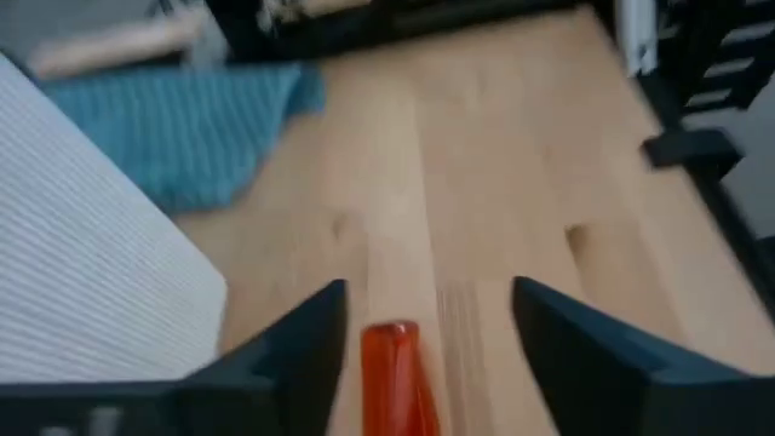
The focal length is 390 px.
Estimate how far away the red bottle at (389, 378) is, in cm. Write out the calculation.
Physical span ≈ 3.7 cm
Opposite edges: (362, 379), (427, 378)
Apparent span = √((427 - 362)² + (379 - 378)²) = 65 px
Depth = focal length × physical span / apparent span = 390 × 3.7 / 65 = 22.2 cm
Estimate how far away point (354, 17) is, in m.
0.415
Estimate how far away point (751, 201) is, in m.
0.251
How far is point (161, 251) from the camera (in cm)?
23.0
